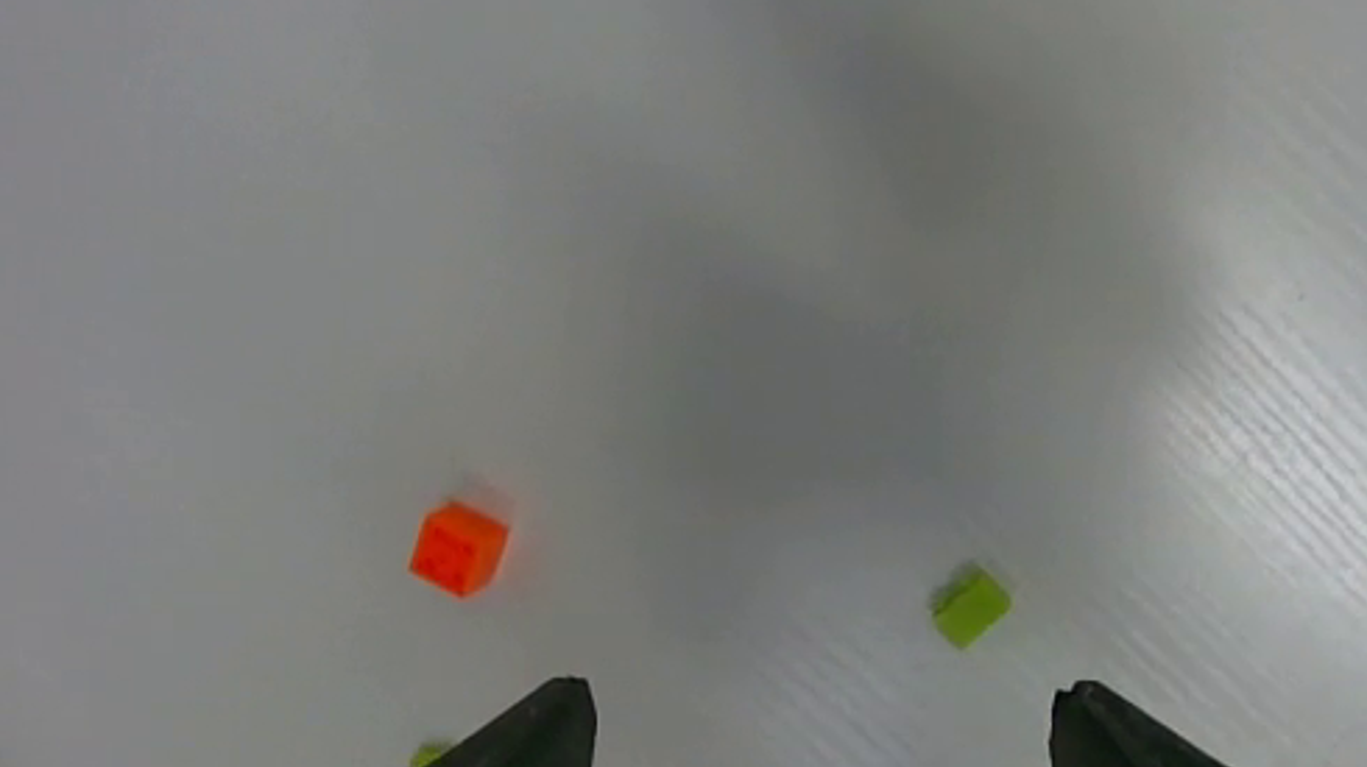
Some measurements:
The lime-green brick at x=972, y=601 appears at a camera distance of 25cm.
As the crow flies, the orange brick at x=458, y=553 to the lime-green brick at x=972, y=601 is 12cm.
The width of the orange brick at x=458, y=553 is 2cm.
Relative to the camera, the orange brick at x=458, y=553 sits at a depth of 26cm.
